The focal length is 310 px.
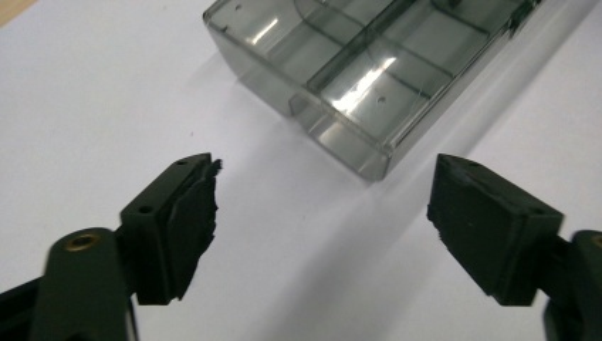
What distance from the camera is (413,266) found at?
0.481 feet

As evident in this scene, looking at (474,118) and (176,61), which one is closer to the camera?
(474,118)

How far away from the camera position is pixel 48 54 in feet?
0.789

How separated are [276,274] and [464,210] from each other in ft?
0.333

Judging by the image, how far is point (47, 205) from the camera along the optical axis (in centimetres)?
18.9

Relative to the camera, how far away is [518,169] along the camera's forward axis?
156 mm

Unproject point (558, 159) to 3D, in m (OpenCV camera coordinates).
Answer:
(0.130, -0.005, 0.155)

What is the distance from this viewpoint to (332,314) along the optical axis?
14.4 centimetres

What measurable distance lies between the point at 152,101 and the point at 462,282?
21.1cm

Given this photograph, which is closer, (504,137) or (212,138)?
(504,137)

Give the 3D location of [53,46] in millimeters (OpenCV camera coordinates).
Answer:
(-198, -99, 243)

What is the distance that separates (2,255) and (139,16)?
0.188 metres

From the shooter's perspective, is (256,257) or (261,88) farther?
(261,88)

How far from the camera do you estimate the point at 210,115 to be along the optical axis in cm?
19.6

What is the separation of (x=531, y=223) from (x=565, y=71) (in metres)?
0.162

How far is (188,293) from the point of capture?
0.157 metres

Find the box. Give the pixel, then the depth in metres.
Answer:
(369,64), 0.190 metres

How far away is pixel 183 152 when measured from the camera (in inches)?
7.43
